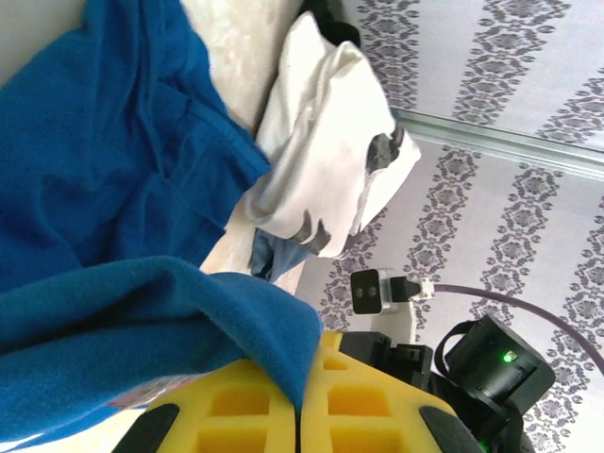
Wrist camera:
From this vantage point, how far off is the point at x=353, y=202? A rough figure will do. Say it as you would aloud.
eighteen inches
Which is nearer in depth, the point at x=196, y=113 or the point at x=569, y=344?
the point at x=196, y=113
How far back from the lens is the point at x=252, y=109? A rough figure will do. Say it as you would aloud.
fourteen inches
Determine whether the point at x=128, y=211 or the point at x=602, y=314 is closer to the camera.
the point at x=128, y=211
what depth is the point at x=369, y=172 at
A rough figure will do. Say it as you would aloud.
nineteen inches
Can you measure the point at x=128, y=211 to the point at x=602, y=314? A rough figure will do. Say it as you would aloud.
twenty-nine inches
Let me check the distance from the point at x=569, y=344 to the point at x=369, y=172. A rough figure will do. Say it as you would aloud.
nineteen inches
